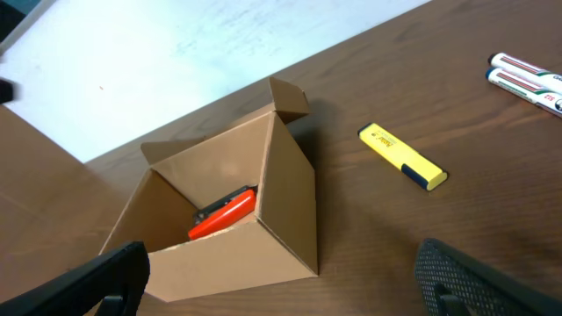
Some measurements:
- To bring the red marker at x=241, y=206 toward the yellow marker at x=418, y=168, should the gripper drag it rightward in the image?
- Yes
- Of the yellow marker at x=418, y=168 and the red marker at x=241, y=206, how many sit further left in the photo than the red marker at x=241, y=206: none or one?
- None
